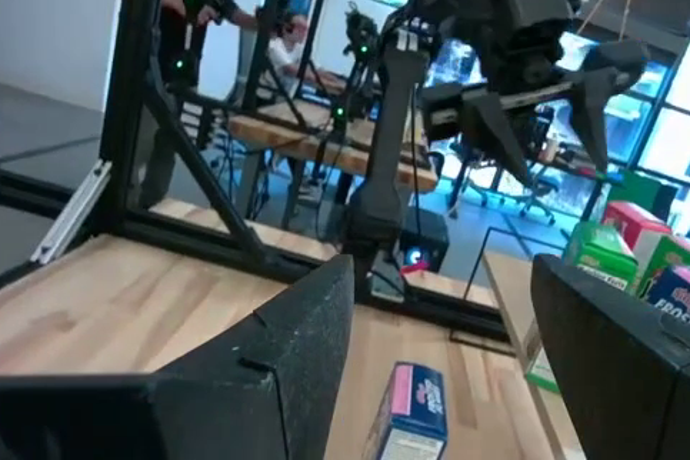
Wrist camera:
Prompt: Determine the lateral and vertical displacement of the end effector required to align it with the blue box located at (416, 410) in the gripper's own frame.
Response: The gripper should go 6 millimeters left and 201 millimeters down.

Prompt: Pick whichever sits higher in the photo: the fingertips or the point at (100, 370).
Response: In the photo, the fingertips appear higher than the point at (100, 370).

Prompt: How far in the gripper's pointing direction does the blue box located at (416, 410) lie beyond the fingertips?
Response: That'd be 158 millimeters.

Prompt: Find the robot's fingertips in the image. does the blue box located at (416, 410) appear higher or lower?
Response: In the image, the blue box located at (416, 410) appears lower than the robot's fingertips.

